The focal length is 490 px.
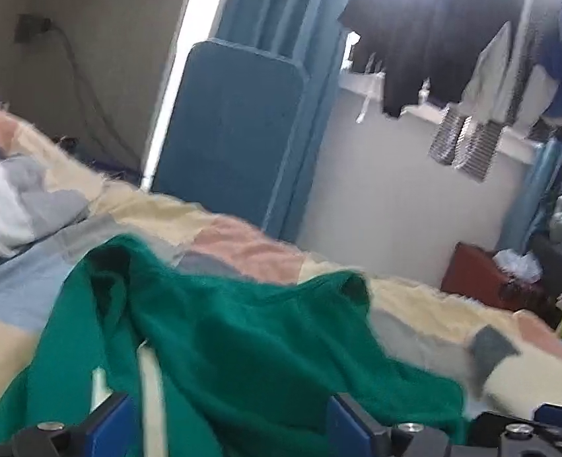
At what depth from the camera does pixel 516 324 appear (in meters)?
0.872

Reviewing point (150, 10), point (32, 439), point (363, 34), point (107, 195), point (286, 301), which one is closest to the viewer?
point (32, 439)

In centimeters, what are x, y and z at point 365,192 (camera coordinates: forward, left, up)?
(268.5, -45.9, 20.2)

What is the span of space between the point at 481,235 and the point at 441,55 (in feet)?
5.138

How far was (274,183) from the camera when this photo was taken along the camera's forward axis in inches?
61.15

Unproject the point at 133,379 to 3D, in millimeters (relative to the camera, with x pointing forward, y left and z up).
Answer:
(379, 119, -122)

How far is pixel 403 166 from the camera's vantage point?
2.635m

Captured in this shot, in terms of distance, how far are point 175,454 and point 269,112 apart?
51.16 inches

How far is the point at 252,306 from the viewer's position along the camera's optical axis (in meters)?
0.577

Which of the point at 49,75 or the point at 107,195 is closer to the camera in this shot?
the point at 107,195

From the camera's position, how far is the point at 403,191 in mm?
2675

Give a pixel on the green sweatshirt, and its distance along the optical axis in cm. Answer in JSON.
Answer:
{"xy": [234, 350], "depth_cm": 42.9}

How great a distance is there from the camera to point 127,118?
1.523 metres

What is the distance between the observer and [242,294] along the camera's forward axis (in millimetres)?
590

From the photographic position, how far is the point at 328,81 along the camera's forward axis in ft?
7.805

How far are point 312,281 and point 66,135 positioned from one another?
1211 mm

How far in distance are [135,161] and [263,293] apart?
3.603 ft

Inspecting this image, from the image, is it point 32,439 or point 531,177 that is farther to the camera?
point 531,177
